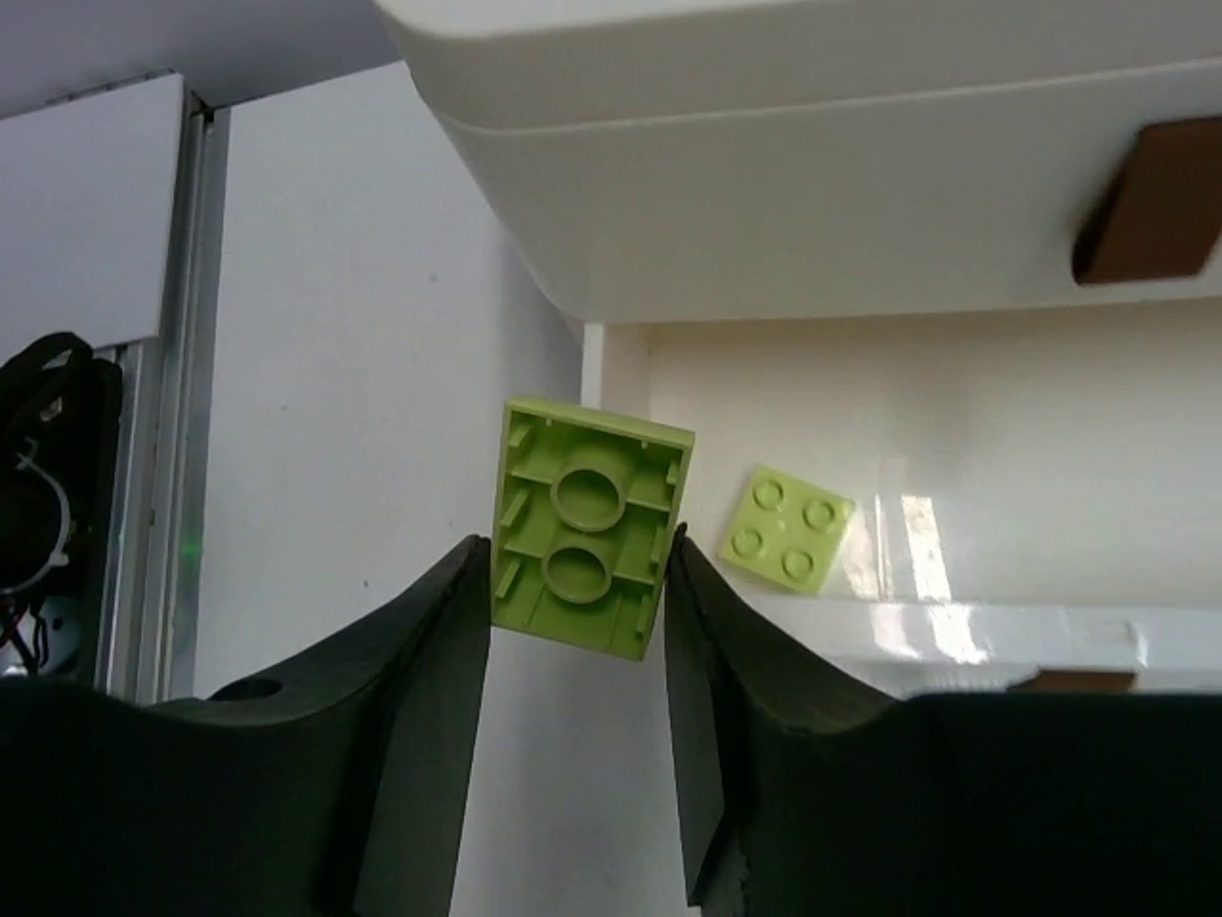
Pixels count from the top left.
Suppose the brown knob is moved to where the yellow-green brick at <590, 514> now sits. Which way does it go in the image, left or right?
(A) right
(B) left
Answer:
(B)
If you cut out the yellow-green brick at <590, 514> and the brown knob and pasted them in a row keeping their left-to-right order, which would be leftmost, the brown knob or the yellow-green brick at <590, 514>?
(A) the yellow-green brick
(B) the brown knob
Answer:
(A)
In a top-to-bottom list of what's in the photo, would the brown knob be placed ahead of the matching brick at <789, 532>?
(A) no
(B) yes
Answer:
(B)
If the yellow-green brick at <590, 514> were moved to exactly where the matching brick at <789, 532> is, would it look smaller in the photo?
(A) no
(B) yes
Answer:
(B)
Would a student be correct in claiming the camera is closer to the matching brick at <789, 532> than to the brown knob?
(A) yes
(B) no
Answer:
(B)
